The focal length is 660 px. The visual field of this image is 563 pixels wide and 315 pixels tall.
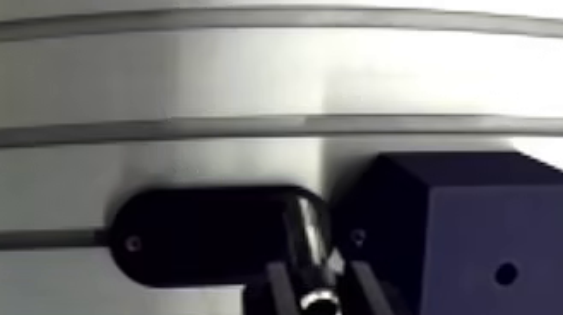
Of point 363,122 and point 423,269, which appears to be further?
point 363,122

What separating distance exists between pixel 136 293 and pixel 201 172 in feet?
0.223

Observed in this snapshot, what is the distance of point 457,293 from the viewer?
25.2 cm

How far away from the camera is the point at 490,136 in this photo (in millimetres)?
317

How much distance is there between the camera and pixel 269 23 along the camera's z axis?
0.299 metres

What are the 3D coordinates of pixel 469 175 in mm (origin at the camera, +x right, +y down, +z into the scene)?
(77, 6, 262)

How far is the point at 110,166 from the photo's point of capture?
0.295 metres

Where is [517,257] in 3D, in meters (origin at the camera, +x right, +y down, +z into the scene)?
(0.097, 0.038, 0.252)

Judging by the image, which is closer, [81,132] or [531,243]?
[531,243]

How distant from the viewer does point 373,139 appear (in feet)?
1.013

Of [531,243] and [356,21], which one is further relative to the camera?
[356,21]

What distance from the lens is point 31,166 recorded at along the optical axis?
0.951 ft

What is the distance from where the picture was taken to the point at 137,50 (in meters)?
0.286

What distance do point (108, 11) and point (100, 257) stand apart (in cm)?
11.6

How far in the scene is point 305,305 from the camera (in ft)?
0.527

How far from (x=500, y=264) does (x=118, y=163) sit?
0.568 ft

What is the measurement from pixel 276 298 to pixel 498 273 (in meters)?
0.137

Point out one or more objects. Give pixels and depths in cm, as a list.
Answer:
- dark cube block (486, 247): 25.0 cm
- black oval holder (195, 233): 29.0 cm
